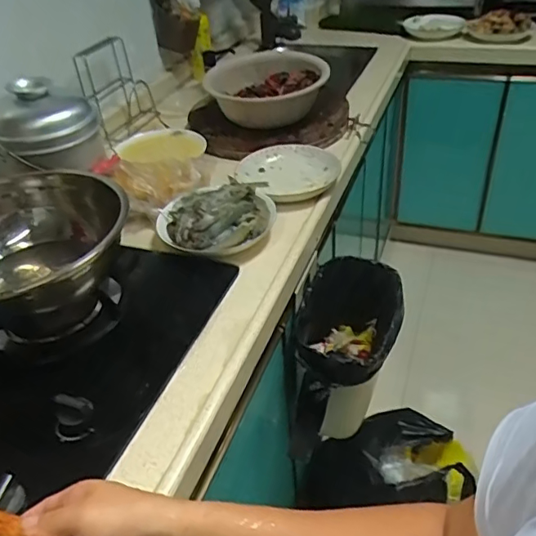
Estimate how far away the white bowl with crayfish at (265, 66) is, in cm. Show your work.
Edge pixels: (204, 88), (330, 70)
Real size: about 28.0 cm
Apparent size = sqrt((330 - 204)^2 + (88 - 70)^2) = 127 px
Focal length: about 520 px
Distance = focal length * real size / apparent size = 520 * 28.0 / 127 = 114.6 cm
